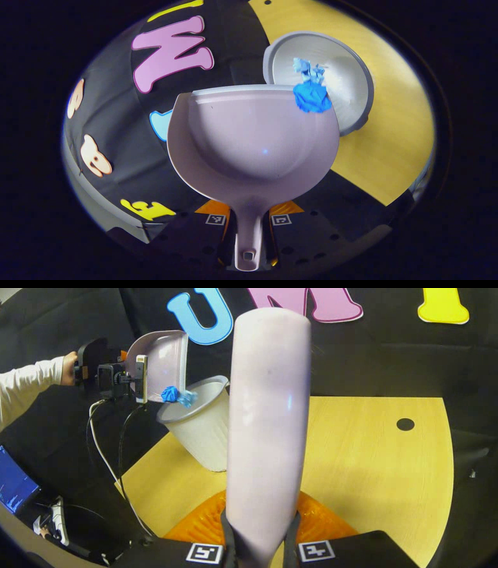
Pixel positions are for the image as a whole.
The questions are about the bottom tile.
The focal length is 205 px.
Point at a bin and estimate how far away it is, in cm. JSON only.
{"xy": [201, 427], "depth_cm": 42.8}
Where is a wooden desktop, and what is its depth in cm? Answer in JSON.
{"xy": [374, 471], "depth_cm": 35.9}
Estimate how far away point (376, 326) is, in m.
0.448
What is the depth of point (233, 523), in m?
0.088
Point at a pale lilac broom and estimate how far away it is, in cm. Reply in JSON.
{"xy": [264, 427], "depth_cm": 8.3}
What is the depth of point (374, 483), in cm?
33.4
